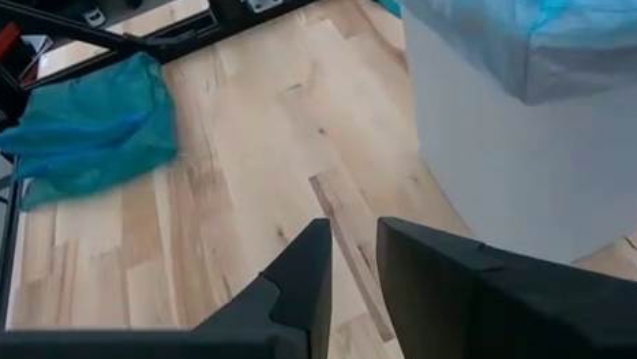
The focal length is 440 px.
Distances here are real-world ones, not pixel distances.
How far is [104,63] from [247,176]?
1.182ft

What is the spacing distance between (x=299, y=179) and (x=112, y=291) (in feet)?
0.756

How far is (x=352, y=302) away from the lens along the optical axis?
39.9 cm

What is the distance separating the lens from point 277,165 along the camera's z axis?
1.693 feet

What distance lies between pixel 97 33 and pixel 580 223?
0.641 metres

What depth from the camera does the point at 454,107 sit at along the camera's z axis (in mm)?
333

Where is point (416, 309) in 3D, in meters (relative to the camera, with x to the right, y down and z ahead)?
(0.018, 0.024, 0.084)

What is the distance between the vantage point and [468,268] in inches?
2.54

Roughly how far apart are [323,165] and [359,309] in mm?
170

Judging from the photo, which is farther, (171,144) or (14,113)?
(14,113)

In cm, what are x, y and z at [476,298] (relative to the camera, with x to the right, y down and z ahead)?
(2.2, 1.6, 6.2)

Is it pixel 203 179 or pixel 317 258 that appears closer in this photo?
pixel 317 258

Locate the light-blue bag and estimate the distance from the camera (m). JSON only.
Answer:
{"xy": [513, 11], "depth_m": 0.171}

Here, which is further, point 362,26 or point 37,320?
point 362,26

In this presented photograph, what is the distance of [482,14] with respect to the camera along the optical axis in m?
0.188

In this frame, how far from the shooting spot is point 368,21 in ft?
2.091

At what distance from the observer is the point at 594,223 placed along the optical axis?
13.01 inches

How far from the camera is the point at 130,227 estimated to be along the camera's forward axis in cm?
50.9
